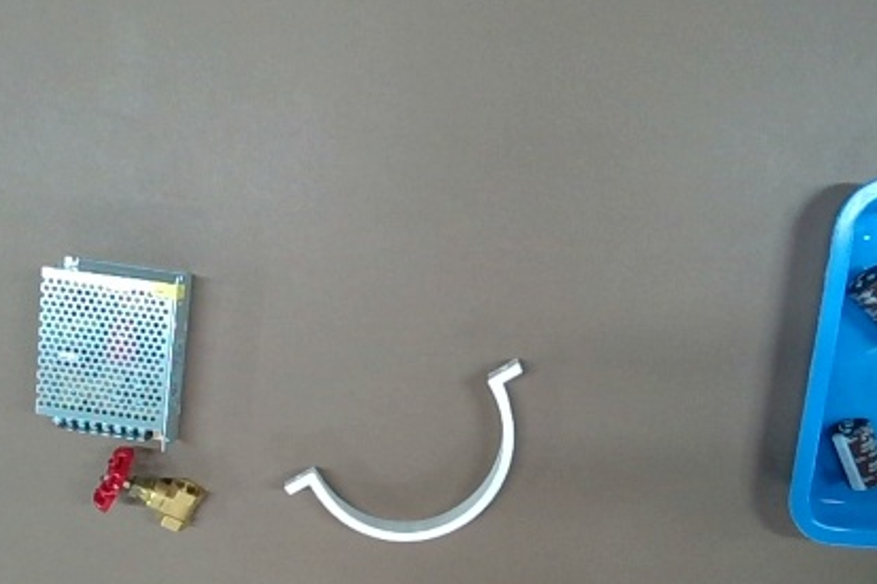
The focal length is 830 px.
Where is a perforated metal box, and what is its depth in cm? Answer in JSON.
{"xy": [111, 321], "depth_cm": 59.0}
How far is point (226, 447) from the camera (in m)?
0.641
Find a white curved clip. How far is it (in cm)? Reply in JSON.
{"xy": [446, 523], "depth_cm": 62.2}
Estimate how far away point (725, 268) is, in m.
0.596
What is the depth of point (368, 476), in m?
0.641
